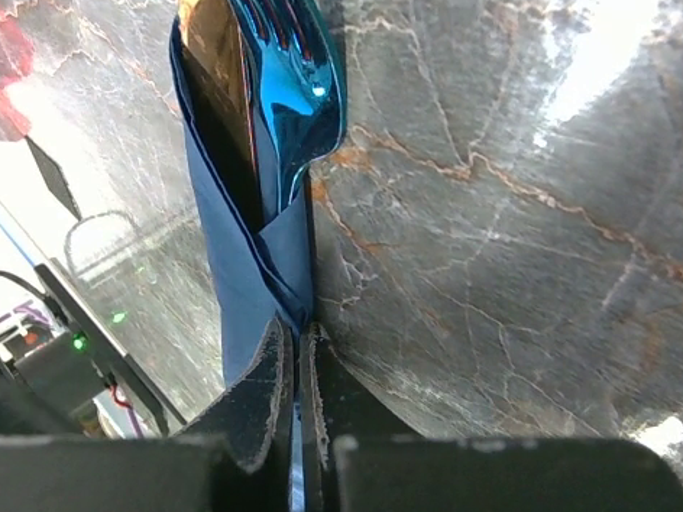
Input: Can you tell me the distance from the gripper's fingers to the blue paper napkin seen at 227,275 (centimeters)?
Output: 2.5
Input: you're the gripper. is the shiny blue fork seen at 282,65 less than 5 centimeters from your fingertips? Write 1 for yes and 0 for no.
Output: 0
